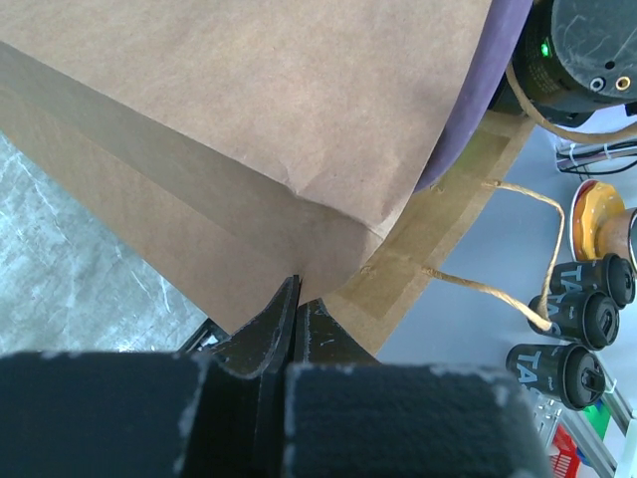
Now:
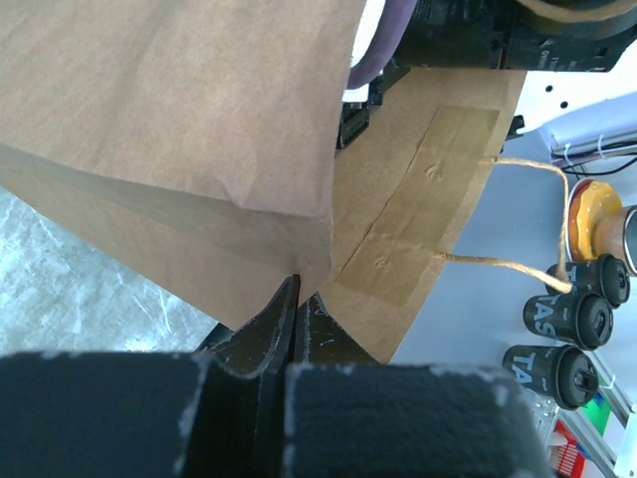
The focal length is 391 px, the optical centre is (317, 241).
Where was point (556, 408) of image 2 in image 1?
[559, 410]
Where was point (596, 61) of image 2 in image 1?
moved
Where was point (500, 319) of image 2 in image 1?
[504, 317]
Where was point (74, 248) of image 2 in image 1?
[70, 217]
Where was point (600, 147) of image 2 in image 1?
[606, 147]
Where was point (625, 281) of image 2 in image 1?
[631, 281]
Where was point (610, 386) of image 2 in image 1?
[611, 391]
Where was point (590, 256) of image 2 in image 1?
[594, 257]
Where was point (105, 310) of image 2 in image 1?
[101, 284]
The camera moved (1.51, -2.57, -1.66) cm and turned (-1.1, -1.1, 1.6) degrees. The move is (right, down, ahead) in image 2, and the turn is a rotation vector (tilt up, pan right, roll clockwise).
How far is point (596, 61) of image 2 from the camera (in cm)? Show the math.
In image 1: it moved, so can't triangulate
Estimated depth ≈ 17.8 cm
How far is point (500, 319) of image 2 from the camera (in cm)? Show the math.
In image 1: (504, 317)
Lens distortion: small
With the camera's turn undone = (504, 317) rotated by (1.1, 1.1, -1.6) degrees = (515, 305)
Parallax in x = 515 - 500 = 15 px
Pixels from centre = 515 - 317 = 198 px
Depth = (focal length * move right - pixels from centre * move ahead) / parallax = (391 * 1.51 - 198 * (-1.66)) / 15 = (590.41 - (-328.68)) / 15 = 919.09 / 15 = 61.3 cm
